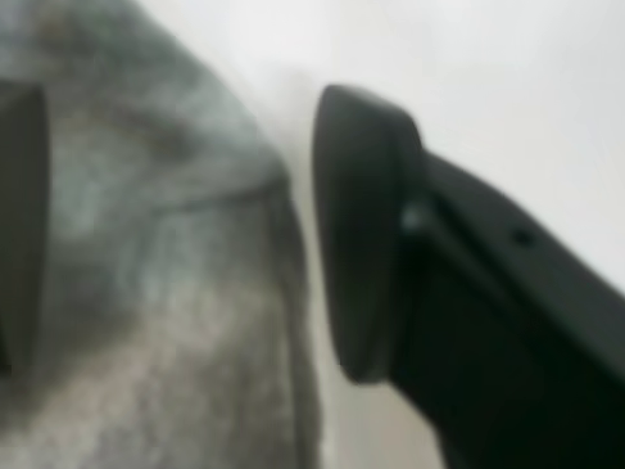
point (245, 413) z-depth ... 4.7 inches
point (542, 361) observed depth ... 2.8 inches
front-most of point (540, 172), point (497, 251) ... Point (497, 251)
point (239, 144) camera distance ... 4.6 inches
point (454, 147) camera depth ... 5.4 inches
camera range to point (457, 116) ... 5.4 inches
